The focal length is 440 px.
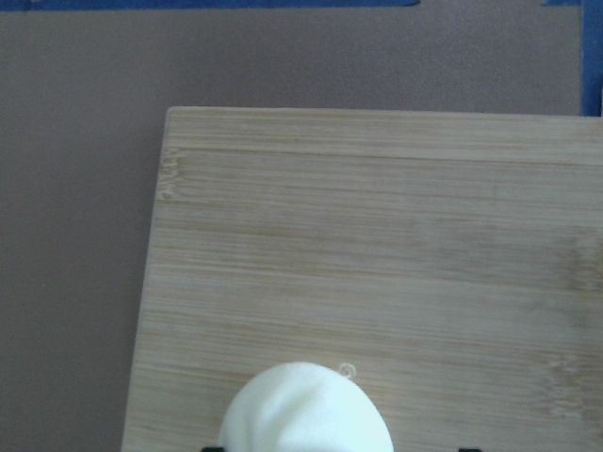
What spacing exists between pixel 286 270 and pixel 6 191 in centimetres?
14.7

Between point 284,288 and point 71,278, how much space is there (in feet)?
0.337

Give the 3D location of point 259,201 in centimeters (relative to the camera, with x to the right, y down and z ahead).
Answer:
(-1.7, -0.9, 17.7)

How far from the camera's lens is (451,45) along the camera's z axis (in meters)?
0.189

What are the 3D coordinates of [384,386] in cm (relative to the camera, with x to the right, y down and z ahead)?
(3.0, 6.0, 16.1)

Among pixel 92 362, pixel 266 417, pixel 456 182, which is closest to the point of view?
pixel 266 417

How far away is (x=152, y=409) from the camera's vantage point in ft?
0.561

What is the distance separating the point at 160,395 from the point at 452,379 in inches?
4.40

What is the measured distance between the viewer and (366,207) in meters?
0.171

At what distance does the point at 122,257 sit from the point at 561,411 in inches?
7.25

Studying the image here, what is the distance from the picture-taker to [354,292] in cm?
16.7

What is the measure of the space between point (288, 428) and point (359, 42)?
159 millimetres

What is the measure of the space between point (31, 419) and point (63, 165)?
0.382 ft

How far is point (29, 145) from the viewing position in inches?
8.34

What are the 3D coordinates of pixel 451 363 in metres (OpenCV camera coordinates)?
(0.054, 0.051, 0.159)

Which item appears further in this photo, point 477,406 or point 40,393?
point 40,393

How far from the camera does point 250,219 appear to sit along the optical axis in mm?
176

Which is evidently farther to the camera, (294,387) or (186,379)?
(186,379)

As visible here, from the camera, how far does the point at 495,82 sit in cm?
18.4

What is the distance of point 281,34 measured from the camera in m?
0.201

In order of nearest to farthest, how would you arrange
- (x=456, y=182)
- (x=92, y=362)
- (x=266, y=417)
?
1. (x=266, y=417)
2. (x=456, y=182)
3. (x=92, y=362)

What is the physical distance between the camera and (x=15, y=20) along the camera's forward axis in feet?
0.730

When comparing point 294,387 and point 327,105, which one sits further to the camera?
point 327,105
